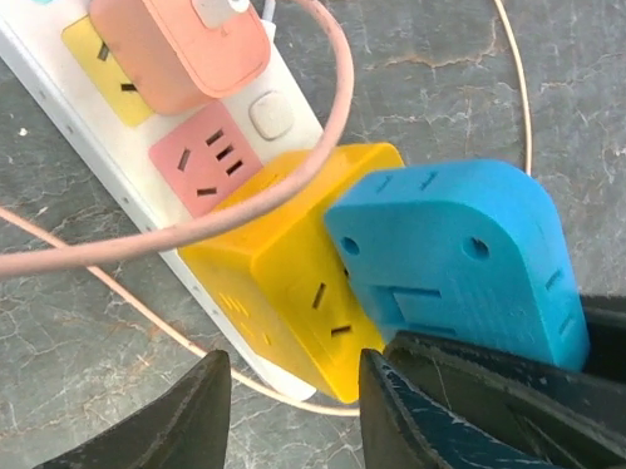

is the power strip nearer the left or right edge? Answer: Left
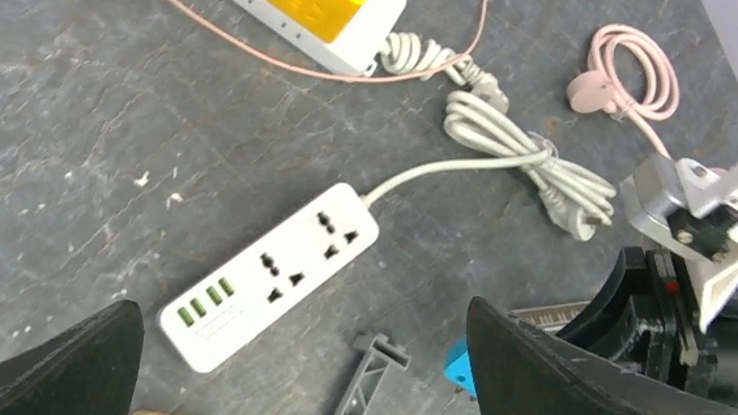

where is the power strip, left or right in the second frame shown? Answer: Left
